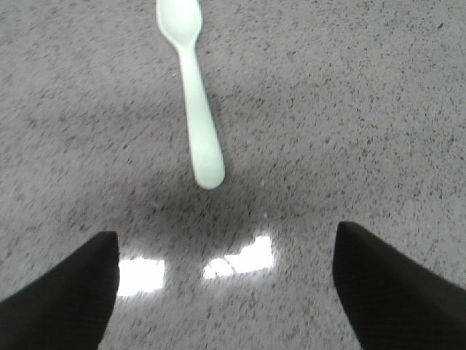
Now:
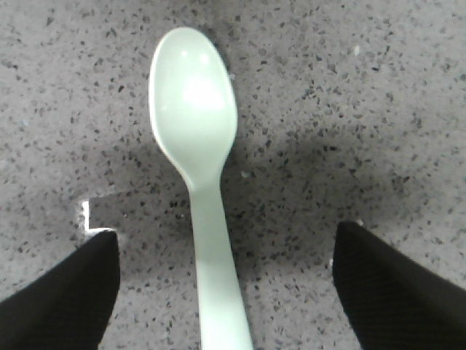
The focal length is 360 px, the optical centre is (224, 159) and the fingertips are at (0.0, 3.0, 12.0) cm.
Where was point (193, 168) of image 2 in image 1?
[181, 40]
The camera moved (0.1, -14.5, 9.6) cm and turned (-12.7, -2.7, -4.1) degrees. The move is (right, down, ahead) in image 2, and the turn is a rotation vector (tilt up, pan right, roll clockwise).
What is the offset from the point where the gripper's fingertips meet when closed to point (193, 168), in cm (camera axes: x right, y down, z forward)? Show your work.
Match in image 1: (181, 40)
Lens distortion: small
Corrected for the turn = (181, 40) rotated by (12.7, 2.7, 4.1) degrees = (207, -59)
Disparity in y = -59 - 168 = -227 px
Pixels from centre = -59 - 159 = -218 px
Depth = (focal length × move down - pixels from centre × move ahead) / disparity = (360 × (-14.5) - (-218) × 9.6) / (-227) = (-5220 - (-2092.8)) / (-227) = -3127.2 / (-227) = 13.8 cm
Right of the camera = (x - centre x) × depth / focal length = (193 - 224) × 13.8 / 360 = -1.2 cm
Down from the camera = (y - centre y) × depth / focal length = (168 - 159) × 13.8 / 360 = 0.3 cm
From the fingertips = (right, down, depth) - fingertips = (-1.2, 0.3, 13.8) - (0.0, 3.0, 12.0) = (-1.2, -2.7, 1.8) cm
Between the fingers? no
